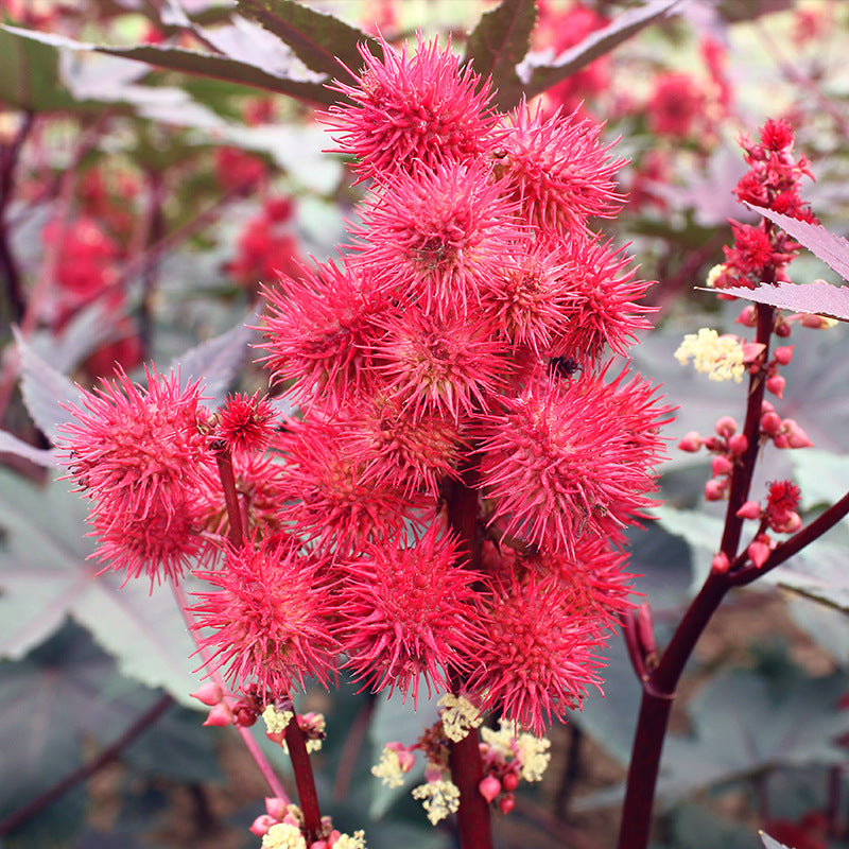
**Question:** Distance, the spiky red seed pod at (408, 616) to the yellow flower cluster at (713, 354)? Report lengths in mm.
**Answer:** 90 mm

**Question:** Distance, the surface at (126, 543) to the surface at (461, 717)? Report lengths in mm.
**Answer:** 78 mm

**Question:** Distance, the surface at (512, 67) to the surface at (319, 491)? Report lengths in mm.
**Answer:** 131 mm

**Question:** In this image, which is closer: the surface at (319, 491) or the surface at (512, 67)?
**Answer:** the surface at (319, 491)

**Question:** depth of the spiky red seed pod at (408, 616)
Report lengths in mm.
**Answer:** 252 mm

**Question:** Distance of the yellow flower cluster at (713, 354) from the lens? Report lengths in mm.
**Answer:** 282 mm

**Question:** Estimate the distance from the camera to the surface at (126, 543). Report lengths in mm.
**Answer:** 270 mm

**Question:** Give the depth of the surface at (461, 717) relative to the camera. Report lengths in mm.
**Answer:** 263 mm

